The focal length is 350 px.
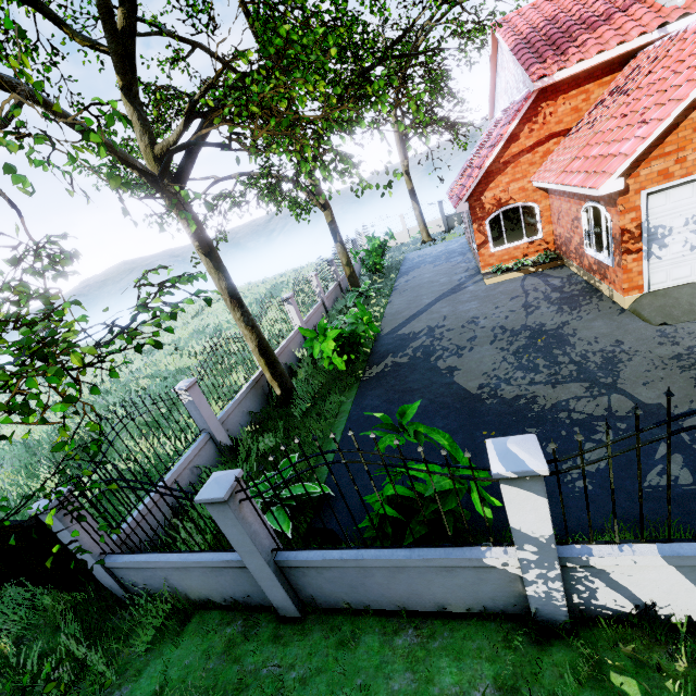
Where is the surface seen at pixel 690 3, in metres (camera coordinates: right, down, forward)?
(10.24, -10.31, 10.42)

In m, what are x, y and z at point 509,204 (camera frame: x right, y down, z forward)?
(6.48, -5.73, 13.95)

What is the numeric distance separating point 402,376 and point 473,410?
275cm

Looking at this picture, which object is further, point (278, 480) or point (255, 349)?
point (255, 349)

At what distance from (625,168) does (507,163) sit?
6.46m

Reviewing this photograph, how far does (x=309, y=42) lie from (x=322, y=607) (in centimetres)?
775

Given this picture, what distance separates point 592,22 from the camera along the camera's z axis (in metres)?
11.9

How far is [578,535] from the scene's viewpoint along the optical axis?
4.36m

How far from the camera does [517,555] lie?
11.7 feet

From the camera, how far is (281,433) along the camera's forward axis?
9.23m

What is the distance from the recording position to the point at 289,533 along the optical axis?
5840 millimetres

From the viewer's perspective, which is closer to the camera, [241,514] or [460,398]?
[241,514]

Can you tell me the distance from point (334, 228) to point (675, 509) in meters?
16.4

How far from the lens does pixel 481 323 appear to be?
11508 millimetres

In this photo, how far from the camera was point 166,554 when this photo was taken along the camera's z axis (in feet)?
17.4

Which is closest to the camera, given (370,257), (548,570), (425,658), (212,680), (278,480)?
(548,570)

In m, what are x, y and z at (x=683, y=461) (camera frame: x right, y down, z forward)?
(4.92, 1.67, 5.10)

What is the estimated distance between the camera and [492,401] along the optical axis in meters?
7.78

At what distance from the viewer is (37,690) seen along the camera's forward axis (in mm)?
4934

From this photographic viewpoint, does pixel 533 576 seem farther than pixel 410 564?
No

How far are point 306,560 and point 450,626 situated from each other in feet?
6.10

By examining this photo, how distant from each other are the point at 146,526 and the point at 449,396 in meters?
6.96

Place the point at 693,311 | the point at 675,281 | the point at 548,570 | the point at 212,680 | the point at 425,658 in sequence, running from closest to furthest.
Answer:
the point at 548,570 → the point at 425,658 → the point at 212,680 → the point at 693,311 → the point at 675,281
